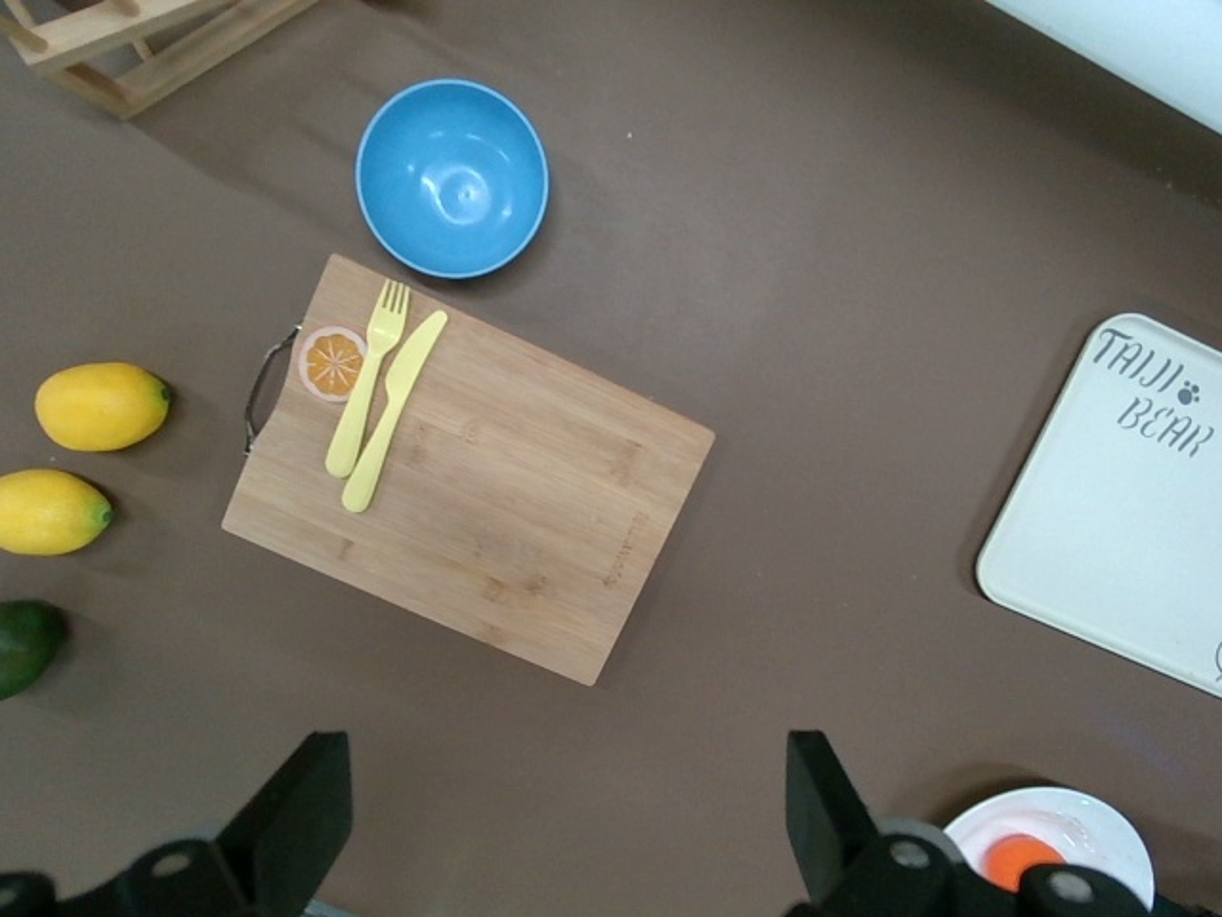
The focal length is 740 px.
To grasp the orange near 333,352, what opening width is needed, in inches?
1.8 inches

